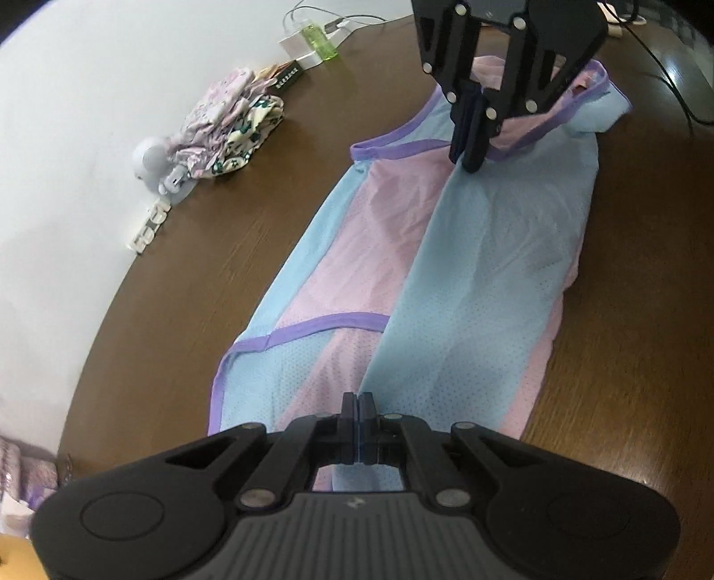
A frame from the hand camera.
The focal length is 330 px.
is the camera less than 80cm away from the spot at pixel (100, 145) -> Yes
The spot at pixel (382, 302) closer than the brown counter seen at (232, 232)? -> Yes
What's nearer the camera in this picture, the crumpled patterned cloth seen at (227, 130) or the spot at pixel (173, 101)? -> The crumpled patterned cloth seen at (227, 130)
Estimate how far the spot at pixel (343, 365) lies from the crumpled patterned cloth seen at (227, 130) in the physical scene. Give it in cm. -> 37cm
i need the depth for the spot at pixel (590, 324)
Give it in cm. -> 14cm
